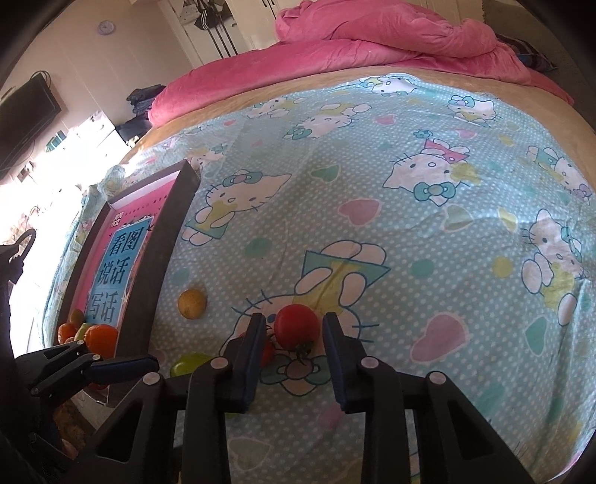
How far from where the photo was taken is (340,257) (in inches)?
6.61

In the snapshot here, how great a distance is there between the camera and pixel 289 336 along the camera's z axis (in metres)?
0.132

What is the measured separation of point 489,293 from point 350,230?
0.117 meters

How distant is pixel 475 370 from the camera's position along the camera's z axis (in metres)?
0.090

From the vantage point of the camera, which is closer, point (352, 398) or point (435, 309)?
point (352, 398)

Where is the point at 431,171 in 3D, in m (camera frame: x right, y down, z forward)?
(0.131, -0.086, 0.181)

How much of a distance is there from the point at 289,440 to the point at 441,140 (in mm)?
320

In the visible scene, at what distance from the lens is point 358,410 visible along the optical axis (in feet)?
0.219

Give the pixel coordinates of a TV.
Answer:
(26, 111)

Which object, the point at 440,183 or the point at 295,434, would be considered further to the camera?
the point at 440,183

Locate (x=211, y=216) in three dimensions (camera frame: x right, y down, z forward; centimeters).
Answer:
(-9.3, -4.8, 23.7)

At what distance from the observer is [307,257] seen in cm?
17.7

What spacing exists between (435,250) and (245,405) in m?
0.153

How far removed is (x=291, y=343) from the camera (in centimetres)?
13.2

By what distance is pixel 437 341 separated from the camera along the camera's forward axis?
111 mm

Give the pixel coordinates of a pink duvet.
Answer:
[372,48]

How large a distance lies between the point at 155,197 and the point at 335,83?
41.5 cm

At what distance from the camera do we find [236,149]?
0.307 m

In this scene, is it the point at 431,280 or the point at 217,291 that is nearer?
the point at 431,280
